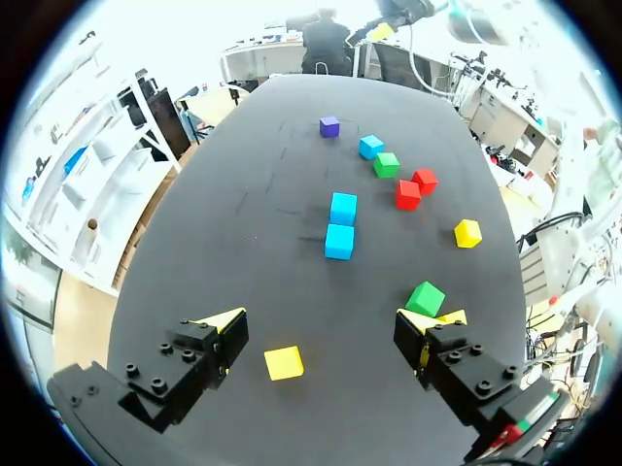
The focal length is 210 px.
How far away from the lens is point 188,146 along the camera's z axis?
1.549 meters

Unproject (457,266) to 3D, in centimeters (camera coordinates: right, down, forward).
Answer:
(19.3, 4.1, 24.0)

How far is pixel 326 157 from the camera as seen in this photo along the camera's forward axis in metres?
0.336

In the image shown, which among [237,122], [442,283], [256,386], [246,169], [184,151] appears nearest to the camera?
[256,386]

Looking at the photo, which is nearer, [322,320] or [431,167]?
[322,320]

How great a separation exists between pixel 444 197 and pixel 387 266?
0.573 feet

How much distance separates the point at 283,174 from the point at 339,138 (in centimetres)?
14.3

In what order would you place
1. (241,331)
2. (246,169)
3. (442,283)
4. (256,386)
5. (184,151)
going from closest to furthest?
(241,331) < (256,386) < (442,283) < (246,169) < (184,151)

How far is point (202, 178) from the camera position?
32.0cm

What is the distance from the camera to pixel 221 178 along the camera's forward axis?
317 millimetres

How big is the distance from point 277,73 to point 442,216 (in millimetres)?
3386

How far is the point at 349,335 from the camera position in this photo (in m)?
0.204

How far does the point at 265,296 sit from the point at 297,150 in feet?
0.843

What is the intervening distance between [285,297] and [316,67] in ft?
6.183

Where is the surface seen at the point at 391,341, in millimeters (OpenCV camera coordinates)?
(80, 117, 199)

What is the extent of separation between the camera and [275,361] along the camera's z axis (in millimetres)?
165

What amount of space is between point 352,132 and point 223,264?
0.343 m

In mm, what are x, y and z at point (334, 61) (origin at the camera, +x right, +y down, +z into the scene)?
(123, -1489, 1252)

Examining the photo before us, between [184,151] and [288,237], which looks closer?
[288,237]

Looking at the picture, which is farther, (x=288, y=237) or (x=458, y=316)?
(x=288, y=237)

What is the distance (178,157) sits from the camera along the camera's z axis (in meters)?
1.463

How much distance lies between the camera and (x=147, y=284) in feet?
0.727

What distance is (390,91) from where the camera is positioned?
0.511m
